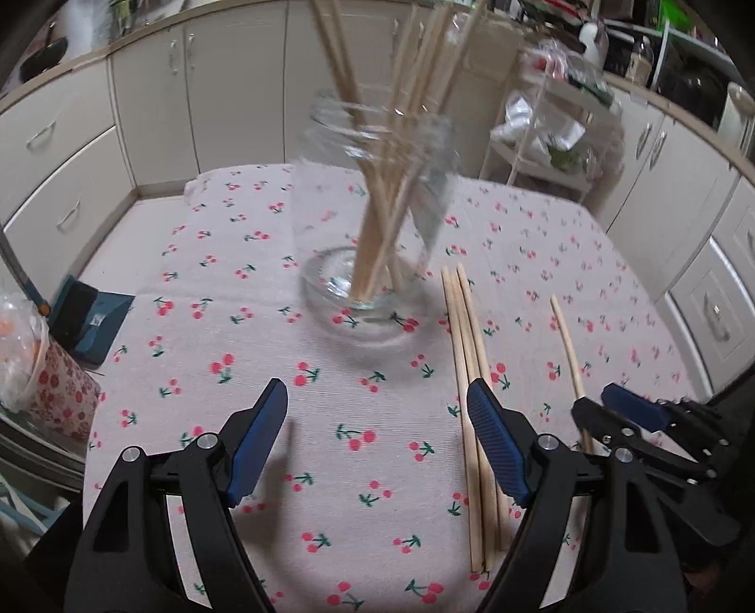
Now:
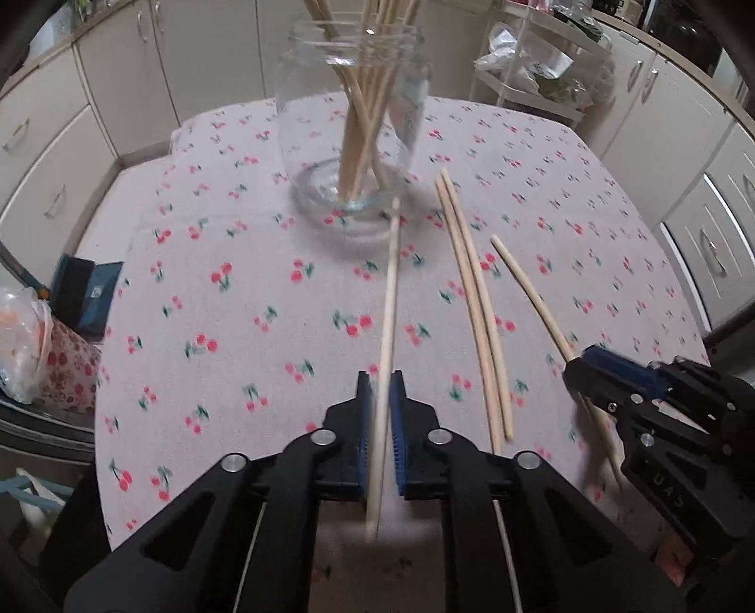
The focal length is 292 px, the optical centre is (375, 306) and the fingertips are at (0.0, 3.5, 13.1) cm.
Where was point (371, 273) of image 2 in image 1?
[379, 385]
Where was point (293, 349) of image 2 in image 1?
[292, 457]
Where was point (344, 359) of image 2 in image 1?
[345, 474]
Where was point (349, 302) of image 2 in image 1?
[353, 415]
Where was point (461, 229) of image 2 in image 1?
[474, 336]
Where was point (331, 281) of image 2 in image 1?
[336, 391]
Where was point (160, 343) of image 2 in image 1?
[154, 424]
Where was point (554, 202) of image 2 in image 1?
[567, 297]
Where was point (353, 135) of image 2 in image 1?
[371, 233]
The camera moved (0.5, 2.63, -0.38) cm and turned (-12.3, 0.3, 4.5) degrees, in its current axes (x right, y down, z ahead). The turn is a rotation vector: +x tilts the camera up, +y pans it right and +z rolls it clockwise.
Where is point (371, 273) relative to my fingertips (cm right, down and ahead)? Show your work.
Same point in image 1: (379, 385)
Lens distortion: small
Corrected for the turn = (379, 385) rotated by (12.3, -0.3, -4.5) degrees = (381, 320)
Shift in y = 320 - 273 = 47 px
Pixels from centre = 320 - 306 = 14 px
Depth = (focal length * move down - pixels from centre * move ahead) / shift = (292 * 2.63 - 14 * (-0.38)) / 47 = (767.96 - (-5.32)) / 47 = 773.28 / 47 = 16.5 cm
Right of the camera = (x - centre x) * depth / focal length = (371 - 375) * 16.5 / 292 = -0.2 cm
Down from the camera = (y - centre y) * depth / focal length = (273 - 306) * 16.5 / 292 = -1.9 cm
From the fingertips = (right, down, depth) - fingertips = (-0.2, -1.9, 16.5) - (0.0, 3.5, 13.1) = (-0.2, -5.4, 3.4) cm
Between the fingers? no
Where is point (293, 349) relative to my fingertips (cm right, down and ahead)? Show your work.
Same point in image 1: (292, 457)
Lens distortion: too large to triangulate
Depth by eye ≈ 13.5 cm
Right of the camera = (x - centre x) * depth / focal length = (293 - 375) * 13.5 / 292 = -3.8 cm
Down from the camera = (y - centre y) * depth / focal length = (349 - 306) * 13.5 / 292 = 2.0 cm
From the fingertips = (right, down, depth) - fingertips = (-3.8, 2.0, 13.5) - (0.0, 3.5, 13.1) = (-3.8, -1.5, 0.4) cm
Between the fingers? maybe
